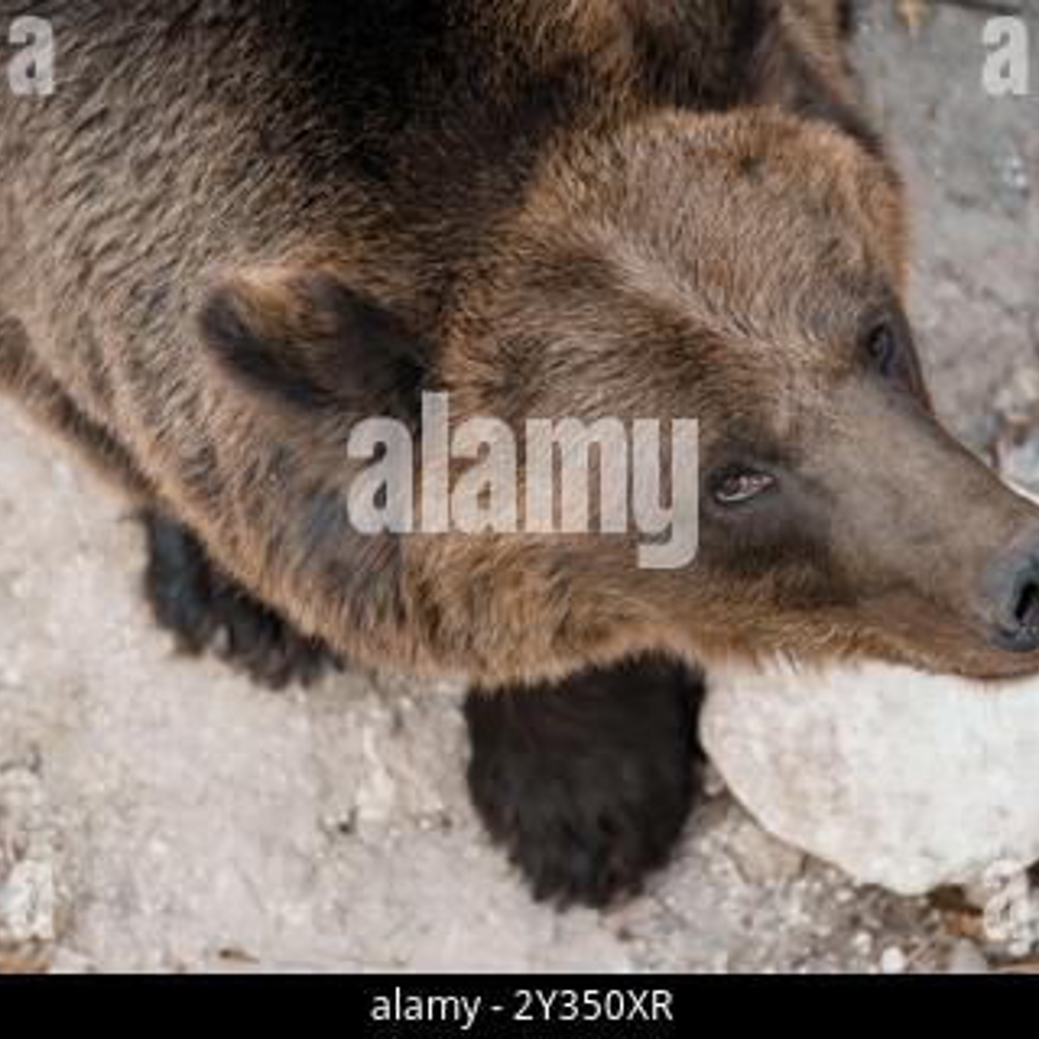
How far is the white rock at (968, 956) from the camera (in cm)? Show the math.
Edge pixels: (944, 967), (991, 967)
True span ≈ 10.9 cm
Span in the image = 991 − 944 = 47 px
Focal length ≈ 2100 px
Depth = focal length × true span ÷ span in the image = 2100 × 10.9 ÷ 47 = 487.0 cm
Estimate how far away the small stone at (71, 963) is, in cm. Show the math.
Edge pixels: (45, 968), (98, 968)
True span ≈ 12.6 cm
Span in the image = 98 − 45 = 53 px
Depth = focal length × true span ÷ span in the image = 2100 × 12.6 ÷ 53 = 499.2 cm
